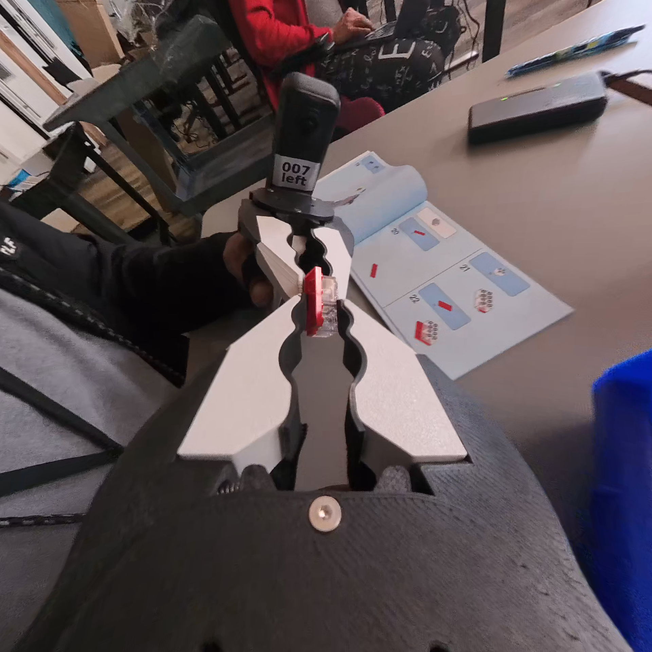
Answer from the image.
| camera distance difference pixel (x=499, y=46) vs pixel (x=373, y=312) | 1.25 meters |
| pixel (x=129, y=76) observed depth | 1.27 meters |
| dist pixel (x=25, y=85) to pixel (x=373, y=312) | 6.69 meters |
